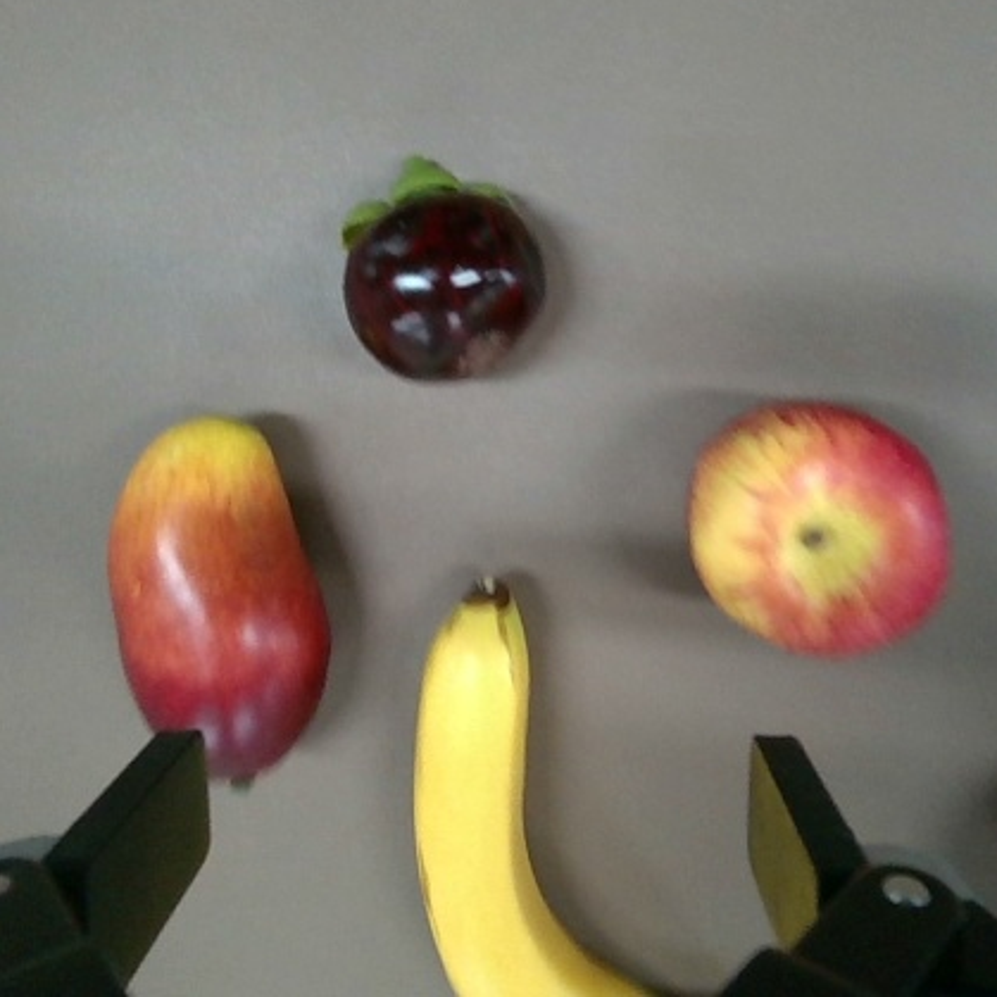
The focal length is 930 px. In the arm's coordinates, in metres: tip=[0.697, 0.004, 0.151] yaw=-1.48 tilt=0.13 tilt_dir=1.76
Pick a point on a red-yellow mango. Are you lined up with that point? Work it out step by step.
Red-yellow mango: pixel (215, 596)
Spot straight below the gripper: (563, 569)
Gap right in the picture ≈ -0.102 m
Gap up in the picture ≈ 0.004 m
Picture right, in the arm's axes = (cos(yaw), sin(yaw)) = (cos(-1.48), sin(-1.48)) = (0.091, -0.996)
Picture up, in the arm's axes = (-sin(yaw), cos(yaw)) = (0.996, 0.091)
Move = gap right × picture right + gap up × picture up = -0.102 × (0.091, -0.996) + 0.004 × (0.996, 0.091) = (-0.005, 0.102) m
Target = tip + move = (0.697, 0.004) + (-0.005, 0.102) = (0.692, 0.106) m
Length of the move = √((-0.005)² + 0.102²) = 0.102 m
Lined up (within 0.02 m)? 0.102 ≥ 0.02, so no
